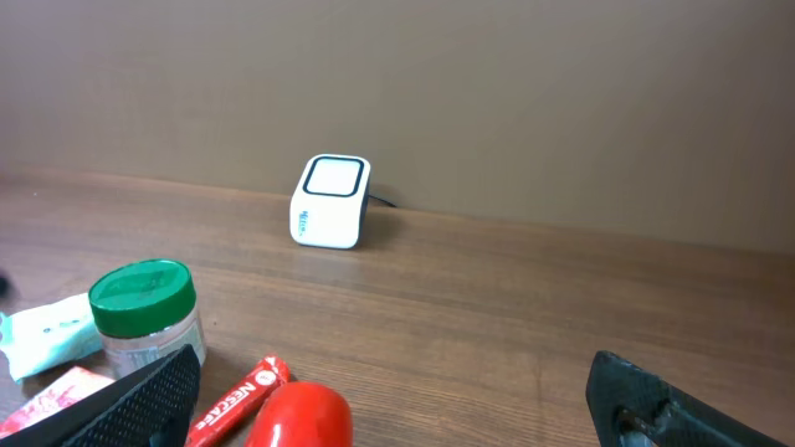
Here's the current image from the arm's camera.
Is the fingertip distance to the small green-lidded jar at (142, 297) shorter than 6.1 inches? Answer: no
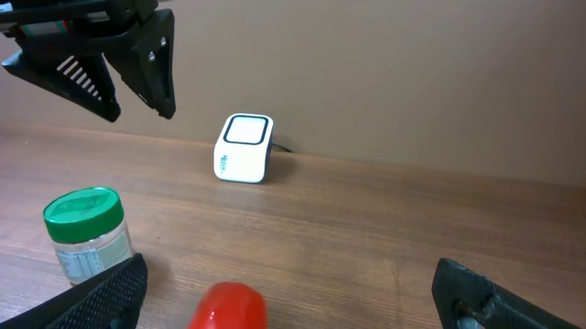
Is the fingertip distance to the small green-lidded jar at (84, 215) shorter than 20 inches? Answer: yes
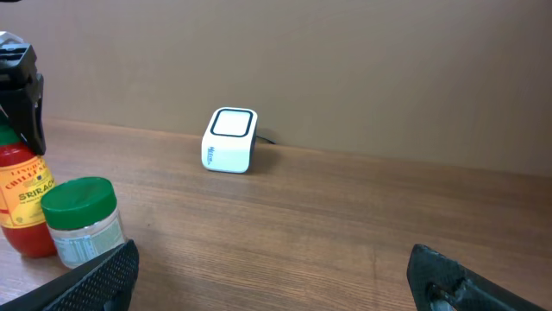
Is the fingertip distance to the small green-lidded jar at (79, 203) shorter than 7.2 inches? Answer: no
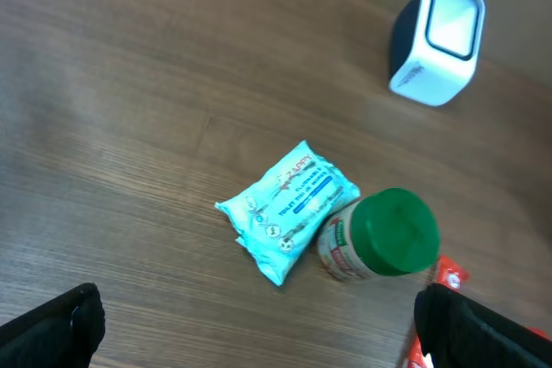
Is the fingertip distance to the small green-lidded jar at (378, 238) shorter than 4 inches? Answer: no
